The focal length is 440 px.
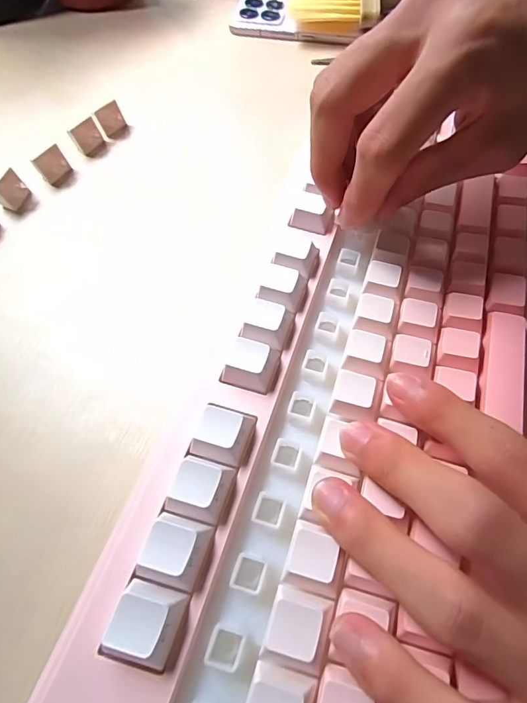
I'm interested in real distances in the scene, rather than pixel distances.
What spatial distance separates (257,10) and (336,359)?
0.342m

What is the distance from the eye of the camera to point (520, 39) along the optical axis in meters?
0.122

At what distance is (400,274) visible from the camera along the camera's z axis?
184 mm

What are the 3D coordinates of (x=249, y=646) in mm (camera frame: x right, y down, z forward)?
(-1, 88, 145)

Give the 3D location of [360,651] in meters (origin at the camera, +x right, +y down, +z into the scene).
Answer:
(0.028, 0.079, 0.122)

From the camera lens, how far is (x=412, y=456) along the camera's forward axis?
0.136m

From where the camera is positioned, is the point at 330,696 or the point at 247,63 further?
the point at 247,63

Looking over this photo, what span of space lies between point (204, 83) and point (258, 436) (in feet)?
0.984

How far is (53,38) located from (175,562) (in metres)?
0.421

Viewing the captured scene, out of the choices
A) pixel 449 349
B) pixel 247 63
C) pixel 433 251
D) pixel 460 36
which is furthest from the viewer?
pixel 247 63

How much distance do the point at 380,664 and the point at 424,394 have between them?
0.254 feet

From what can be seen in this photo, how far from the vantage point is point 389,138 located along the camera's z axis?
140 mm

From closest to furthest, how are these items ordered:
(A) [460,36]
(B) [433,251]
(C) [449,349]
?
1. (A) [460,36]
2. (C) [449,349]
3. (B) [433,251]

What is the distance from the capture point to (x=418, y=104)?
0.435 ft

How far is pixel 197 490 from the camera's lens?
15.0 centimetres

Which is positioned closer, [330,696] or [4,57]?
[330,696]

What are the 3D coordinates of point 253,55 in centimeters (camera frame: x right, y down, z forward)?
(-0.4, -25.0, 34.5)

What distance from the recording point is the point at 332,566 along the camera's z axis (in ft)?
0.456

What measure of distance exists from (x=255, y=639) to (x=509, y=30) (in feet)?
0.685

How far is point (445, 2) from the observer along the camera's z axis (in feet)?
0.411

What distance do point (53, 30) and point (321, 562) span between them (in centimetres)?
45.5

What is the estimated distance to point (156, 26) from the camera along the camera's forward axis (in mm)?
375

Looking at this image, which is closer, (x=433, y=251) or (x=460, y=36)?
(x=460, y=36)
